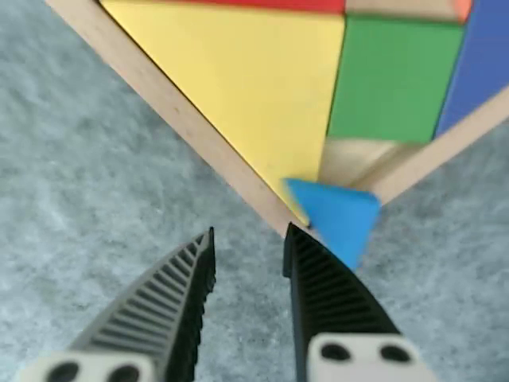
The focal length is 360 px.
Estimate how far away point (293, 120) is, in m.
0.11
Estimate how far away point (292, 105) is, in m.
0.11
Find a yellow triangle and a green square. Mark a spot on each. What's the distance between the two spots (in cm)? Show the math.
Yellow triangle: at (254, 88), depth ≈ 10.3 cm
Green square: at (394, 79), depth ≈ 10.0 cm
Difference in the image plane ≈ 3.8 cm
Depth difference = 10.3 − 10.0 = 0.3 cm
Distance = √(difference in the image plane² + depth difference²) = √(3.8² + 0.3²) = 3.8 cm
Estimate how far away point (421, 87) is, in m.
0.10
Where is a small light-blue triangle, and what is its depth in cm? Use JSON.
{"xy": [338, 219], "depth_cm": 11.7}
